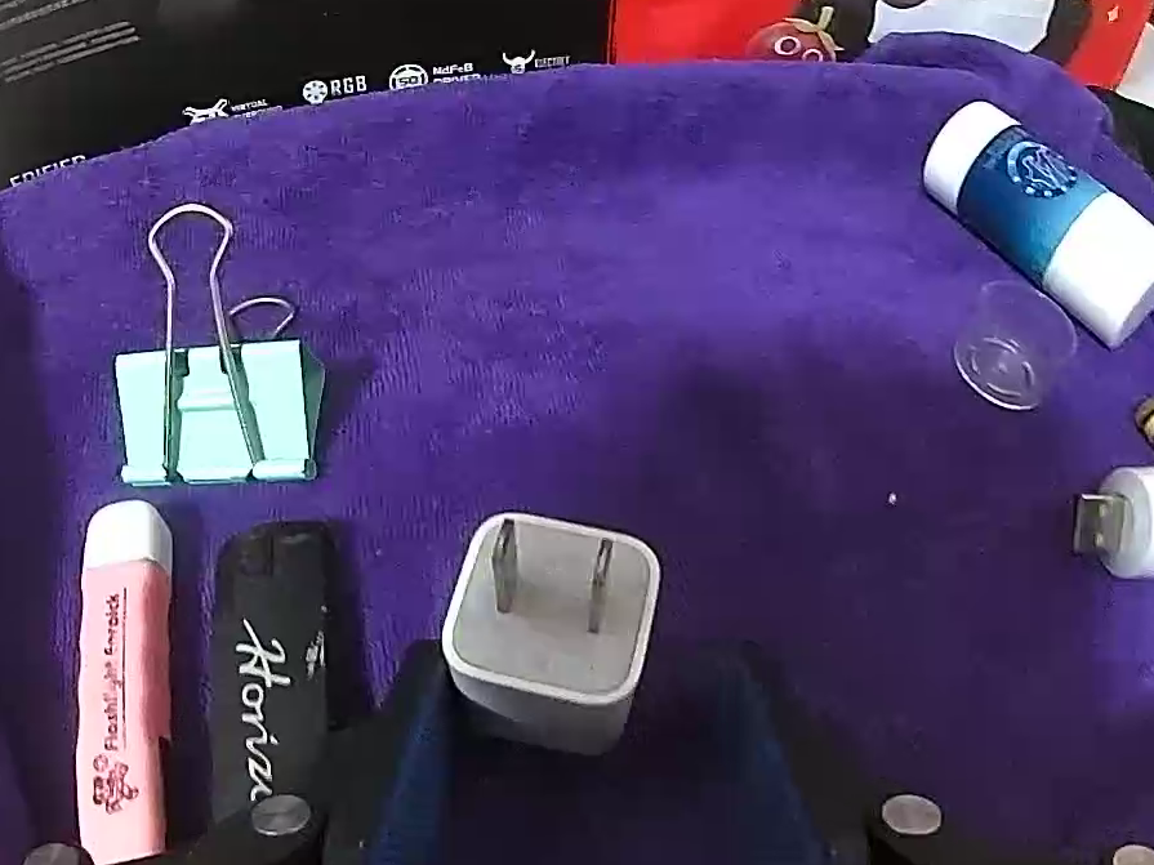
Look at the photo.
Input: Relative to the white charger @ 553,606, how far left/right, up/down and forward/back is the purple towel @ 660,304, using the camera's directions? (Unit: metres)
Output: Right by 0.021 m, up by 0.057 m and forward by 0.075 m.
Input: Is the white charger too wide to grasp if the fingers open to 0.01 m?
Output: Yep.
